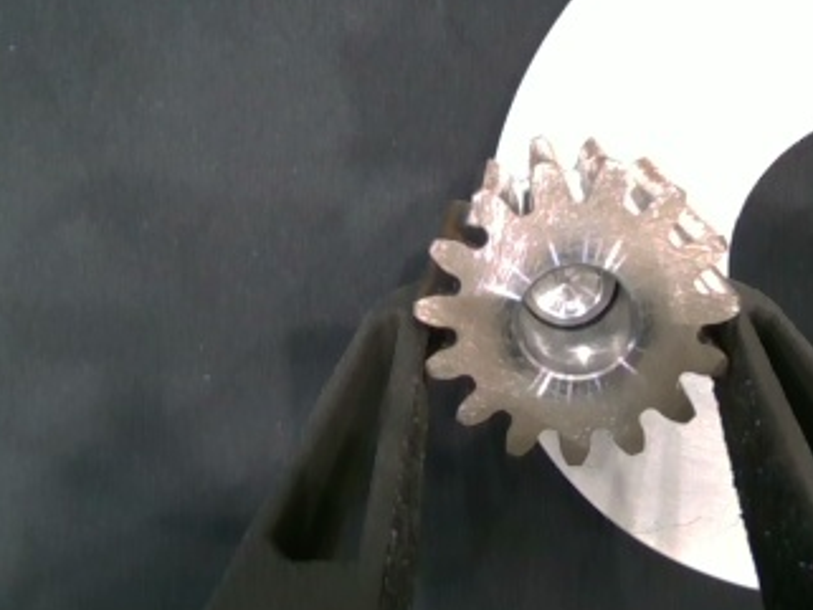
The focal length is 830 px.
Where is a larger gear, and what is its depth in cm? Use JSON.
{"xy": [593, 292], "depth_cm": 10.8}
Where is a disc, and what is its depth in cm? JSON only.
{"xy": [758, 26], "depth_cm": 13.3}
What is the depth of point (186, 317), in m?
0.167
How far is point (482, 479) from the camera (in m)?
0.172
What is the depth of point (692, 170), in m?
0.142
